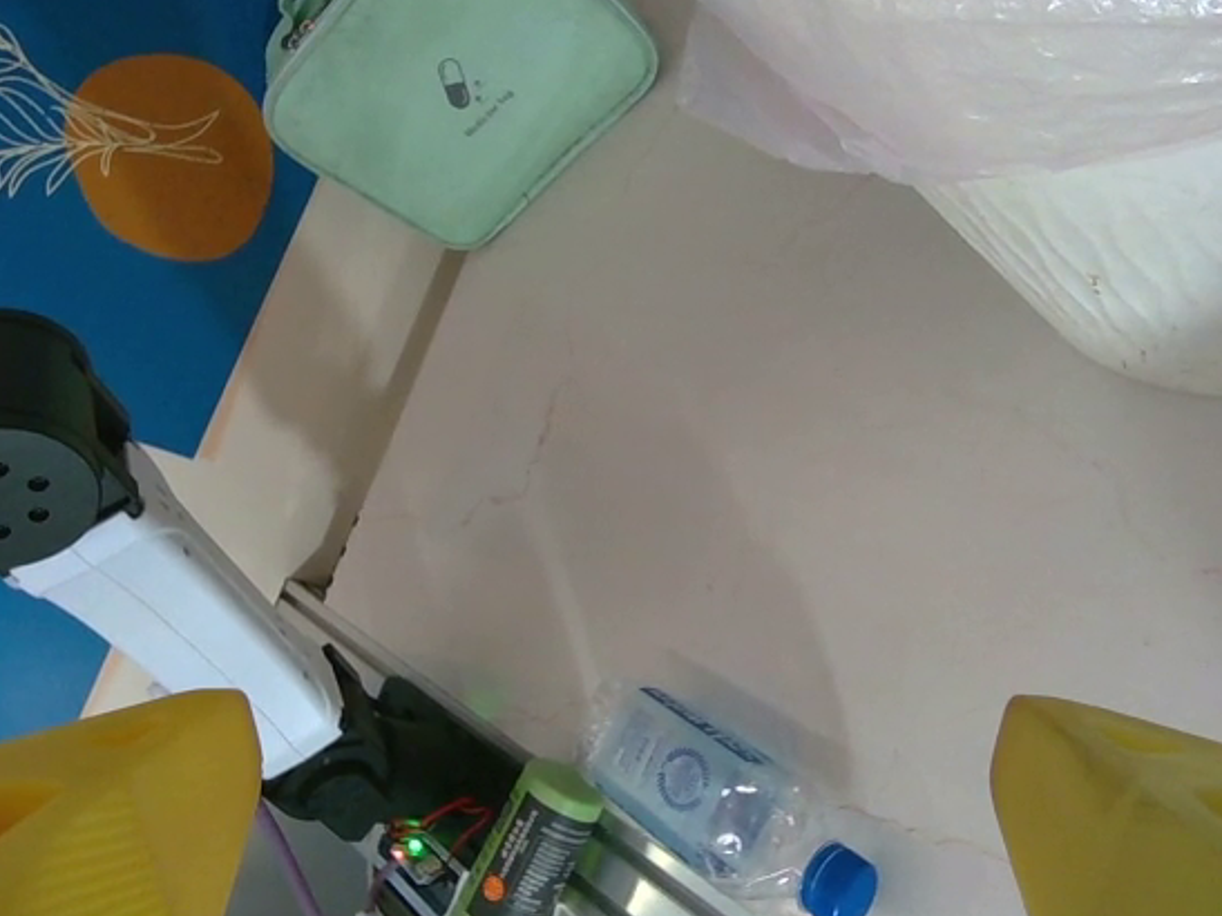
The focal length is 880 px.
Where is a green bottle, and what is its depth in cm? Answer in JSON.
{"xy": [521, 870], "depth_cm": 46.7}
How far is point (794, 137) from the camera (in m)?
0.272
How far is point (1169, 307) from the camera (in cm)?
29.5
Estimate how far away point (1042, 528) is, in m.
0.397
